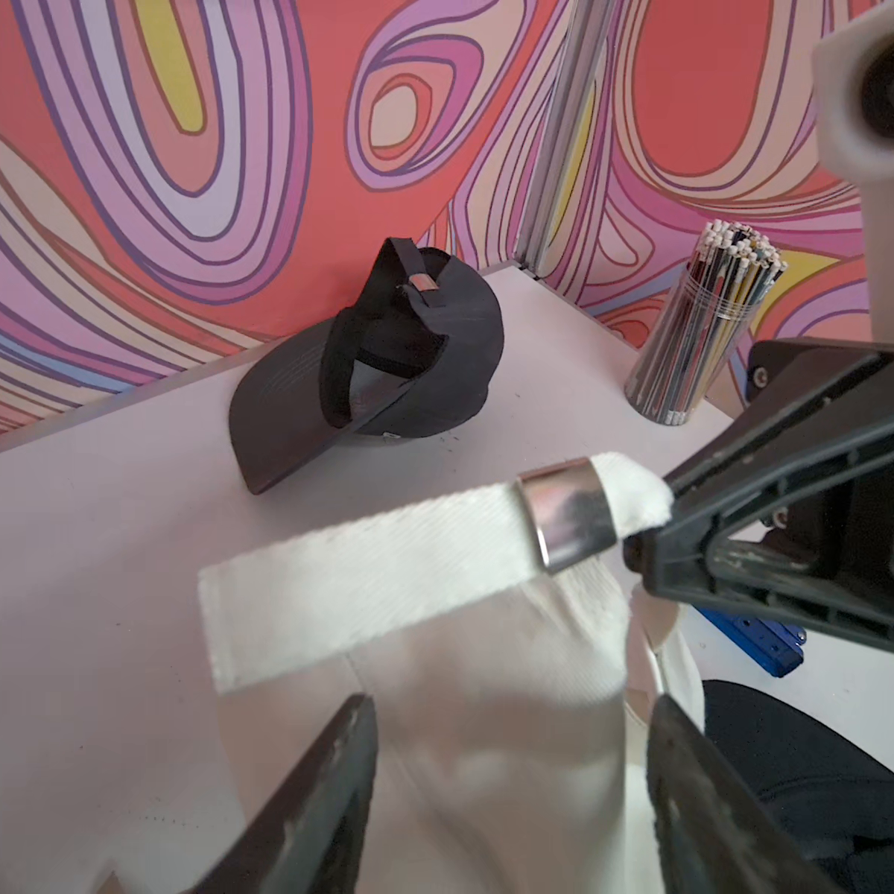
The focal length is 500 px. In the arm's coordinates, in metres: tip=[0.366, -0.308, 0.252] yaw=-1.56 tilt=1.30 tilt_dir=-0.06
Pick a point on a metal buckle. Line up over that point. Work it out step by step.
Metal buckle: pixel (565, 512)
Going straight down, the gripper lands: below the image
Offset right in the image ≈ 0.005 m
Offset up in the image ≈ 0.027 m
Image right, in the arm's axes = (cos(yaw), sin(yaw)) = (cos(-1.56), sin(-1.56)) = (0.011, -1.000)
Image up, in the arm's axes = (-sin(yaw), cos(yaw)) = (1.000, 0.011)
Move = offset right × image right + offset up × image up = 0.005 × (0.011, -1.000) + 0.027 × (1.000, 0.011) = (0.027, -0.005) m
Goal = tip + move = (0.366, -0.308) + (0.027, -0.005) = (0.393, -0.313) m
Distance to move = √(0.027² + (-0.005)²) = 0.027 m
Already lined up (within 0.02 m)? 0.027 ≥ 0.02, so no
